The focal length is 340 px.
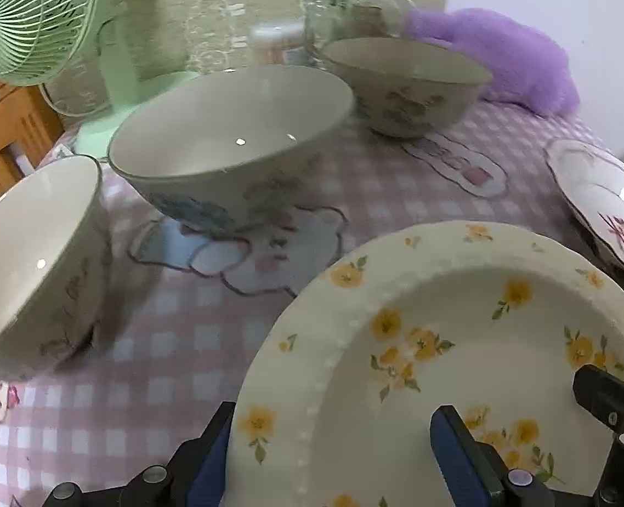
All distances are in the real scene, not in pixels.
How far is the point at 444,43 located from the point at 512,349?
1.114ft

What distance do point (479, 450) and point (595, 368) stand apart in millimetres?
79

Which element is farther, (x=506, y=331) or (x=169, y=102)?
(x=169, y=102)

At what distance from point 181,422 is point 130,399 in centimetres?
3.1

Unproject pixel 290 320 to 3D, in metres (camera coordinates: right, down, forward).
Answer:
(-0.007, 0.023, 0.113)

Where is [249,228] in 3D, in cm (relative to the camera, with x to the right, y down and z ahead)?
(-3.6, -1.5, 19.3)

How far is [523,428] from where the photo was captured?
10.4 cm

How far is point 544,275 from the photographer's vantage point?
0.401ft

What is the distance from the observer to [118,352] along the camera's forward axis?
0.479 feet

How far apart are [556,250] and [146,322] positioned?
0.673 ft

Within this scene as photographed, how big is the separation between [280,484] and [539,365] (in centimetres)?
11.8

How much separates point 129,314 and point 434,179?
8.11 inches

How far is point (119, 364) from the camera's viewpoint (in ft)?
0.464

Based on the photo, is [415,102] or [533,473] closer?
[533,473]

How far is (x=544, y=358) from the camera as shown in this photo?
0.118m

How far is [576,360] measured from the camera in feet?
0.370

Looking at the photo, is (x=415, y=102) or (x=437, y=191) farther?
(x=437, y=191)

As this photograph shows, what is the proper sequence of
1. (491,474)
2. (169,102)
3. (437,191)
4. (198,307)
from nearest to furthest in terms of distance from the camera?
(491,474), (198,307), (169,102), (437,191)

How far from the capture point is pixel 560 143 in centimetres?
21.0

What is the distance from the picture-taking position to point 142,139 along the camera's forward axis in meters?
0.164

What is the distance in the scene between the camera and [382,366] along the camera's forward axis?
0.377ft

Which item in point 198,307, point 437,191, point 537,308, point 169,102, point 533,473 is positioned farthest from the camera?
point 437,191

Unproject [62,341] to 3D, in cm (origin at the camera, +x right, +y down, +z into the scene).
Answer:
(-10.4, 2.9, 10.8)
